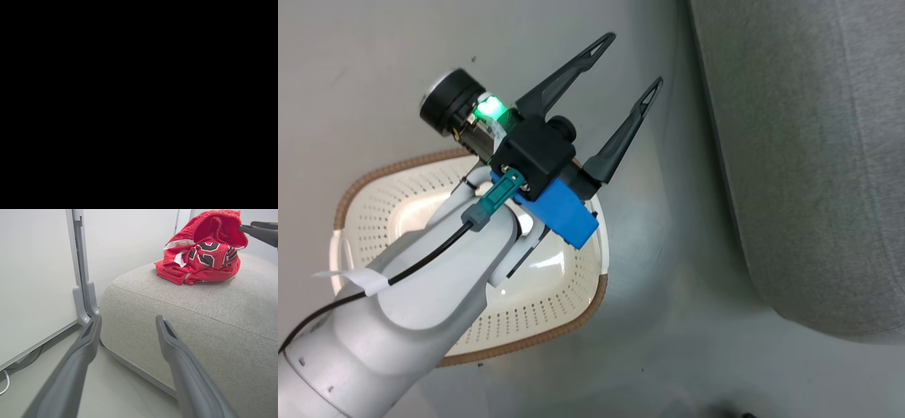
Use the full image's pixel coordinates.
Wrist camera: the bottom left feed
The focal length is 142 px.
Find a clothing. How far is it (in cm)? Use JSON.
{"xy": [203, 252], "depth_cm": 31.0}
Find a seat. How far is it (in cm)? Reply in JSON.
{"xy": [208, 310], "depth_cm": 28.6}
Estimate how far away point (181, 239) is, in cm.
33.3
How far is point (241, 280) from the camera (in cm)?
37.2
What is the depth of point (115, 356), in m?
0.50
